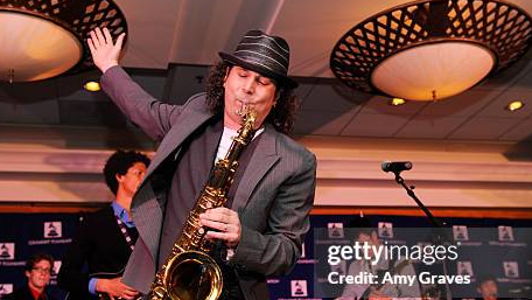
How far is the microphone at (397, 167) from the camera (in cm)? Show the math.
Edges: (381, 167), (412, 167)
Real span across the line of sight ≈ 21.6 cm
Apparent span = 412 − 381 = 31 px
Focal length ≈ 640 px
Distance from the camera = focal length × real span ÷ apparent span = 640 × 21.6 ÷ 31 = 445.9 cm
